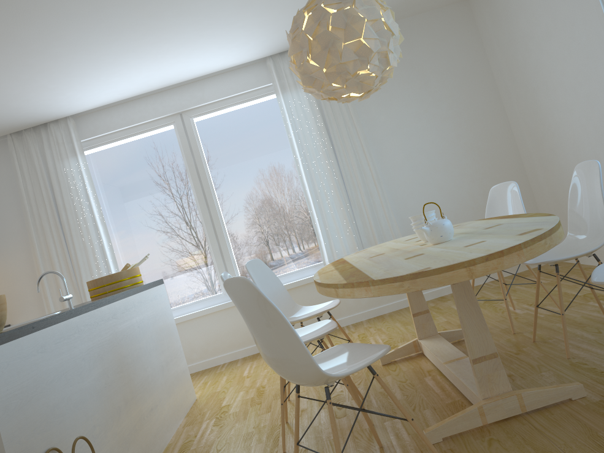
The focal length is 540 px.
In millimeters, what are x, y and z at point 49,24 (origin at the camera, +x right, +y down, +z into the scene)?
(-1596, -1280, 3365)

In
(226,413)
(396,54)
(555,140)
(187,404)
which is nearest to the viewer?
(396,54)

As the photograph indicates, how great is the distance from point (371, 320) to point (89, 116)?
3.36m

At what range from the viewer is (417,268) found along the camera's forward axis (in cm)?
203

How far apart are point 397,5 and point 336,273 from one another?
3.14 metres

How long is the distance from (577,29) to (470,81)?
5.16 feet

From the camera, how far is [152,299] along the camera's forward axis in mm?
3844

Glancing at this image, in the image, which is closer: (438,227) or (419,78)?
(438,227)

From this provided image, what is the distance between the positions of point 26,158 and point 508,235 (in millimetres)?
4676

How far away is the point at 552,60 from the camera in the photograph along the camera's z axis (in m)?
4.16

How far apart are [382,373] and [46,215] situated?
3.60 meters

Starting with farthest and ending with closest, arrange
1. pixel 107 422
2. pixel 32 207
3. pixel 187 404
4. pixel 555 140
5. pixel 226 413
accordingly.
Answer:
1. pixel 32 207
2. pixel 555 140
3. pixel 187 404
4. pixel 226 413
5. pixel 107 422

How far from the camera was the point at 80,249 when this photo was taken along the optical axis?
5.17 meters

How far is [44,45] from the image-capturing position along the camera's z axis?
3625mm

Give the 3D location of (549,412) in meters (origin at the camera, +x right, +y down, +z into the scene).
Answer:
(0.99, 0.75, 2.23)

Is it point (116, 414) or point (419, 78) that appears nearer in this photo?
point (116, 414)

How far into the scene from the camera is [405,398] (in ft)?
9.44

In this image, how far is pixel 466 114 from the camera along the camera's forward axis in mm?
5266

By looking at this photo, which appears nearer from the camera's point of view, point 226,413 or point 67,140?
point 226,413

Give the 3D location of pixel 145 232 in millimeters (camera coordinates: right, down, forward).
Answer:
(-1546, 59, 5355)

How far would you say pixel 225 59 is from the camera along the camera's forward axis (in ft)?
16.2

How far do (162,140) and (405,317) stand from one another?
114 inches

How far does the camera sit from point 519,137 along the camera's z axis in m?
5.17
